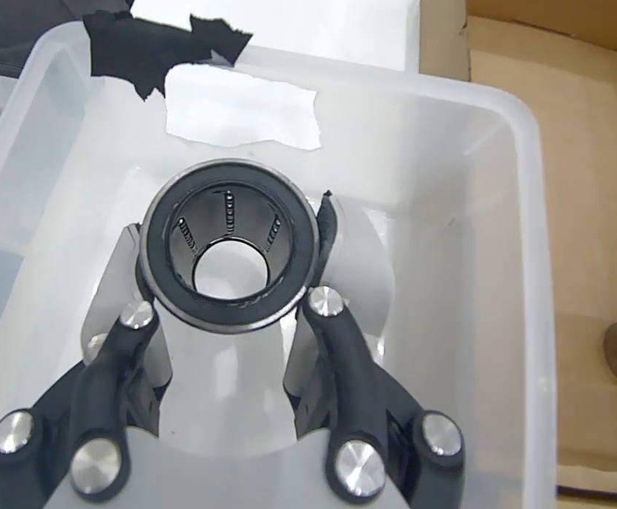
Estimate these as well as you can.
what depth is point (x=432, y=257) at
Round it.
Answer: 0.19m or so.
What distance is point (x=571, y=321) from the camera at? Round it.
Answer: 0.23m.
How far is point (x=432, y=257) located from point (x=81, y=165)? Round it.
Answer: They're about 0.21m apart.
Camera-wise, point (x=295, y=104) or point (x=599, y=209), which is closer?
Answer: The nearer one is point (x=295, y=104).
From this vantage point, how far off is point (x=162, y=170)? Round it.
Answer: Maybe 0.21m.
